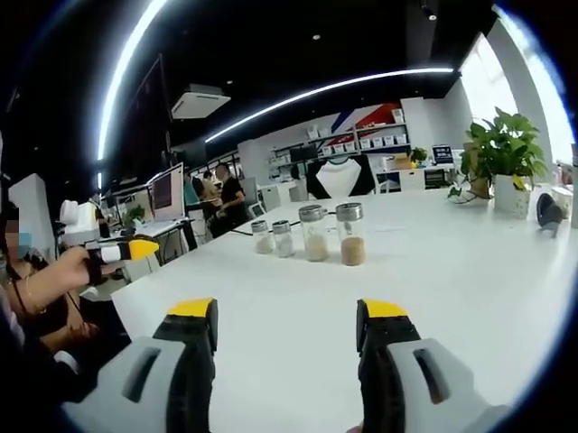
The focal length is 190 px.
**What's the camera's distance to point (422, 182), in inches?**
85.3

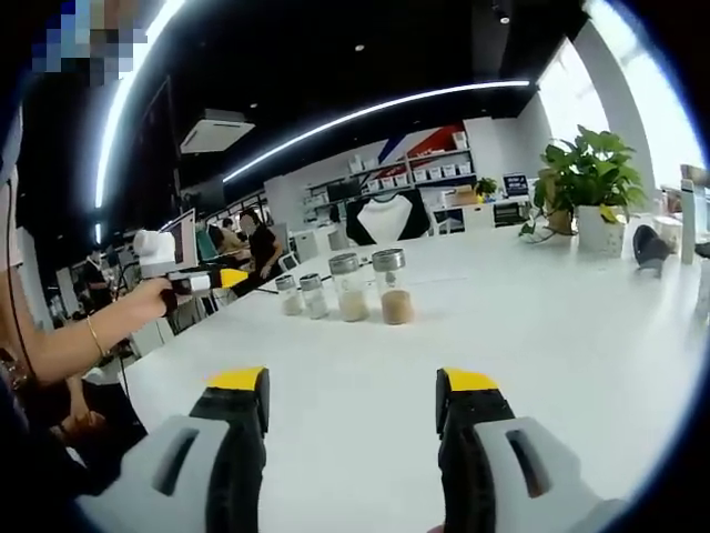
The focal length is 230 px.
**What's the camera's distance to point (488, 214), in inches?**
93.0

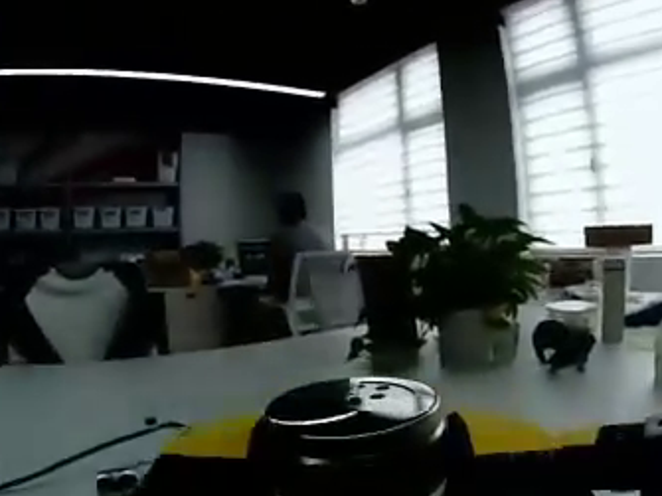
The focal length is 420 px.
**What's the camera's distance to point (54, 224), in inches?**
158.9

